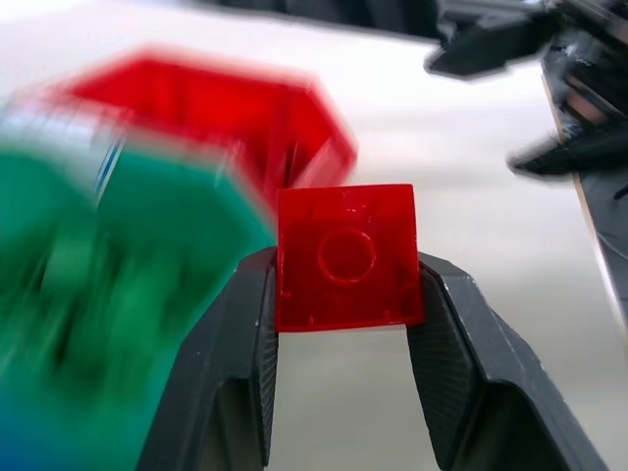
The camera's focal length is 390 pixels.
Input: Give the 3D distance separating the spot at <151, 102> and the red block at <345, 257>. Measure in m. Just the number.
Output: 0.277
Input: Between the spot at <249, 322> and the red block at <345, 257>, which is further from where the shot was taken?
Output: red block at <345, 257>
Input: distance from camera to the spot at <287, 309> (m)? Just the number.
Output: 0.092
Input: What's the range from the camera to the spot at <319, 142> (m)? Just the number.
Output: 0.298
Input: What's the distance to the spot at <359, 226> from the camera position (m)? Just the number.
Output: 0.095
Input: What's the distance between the spot at <287, 309> and the spot at <359, 226> (m)? Just the number.
Output: 0.027
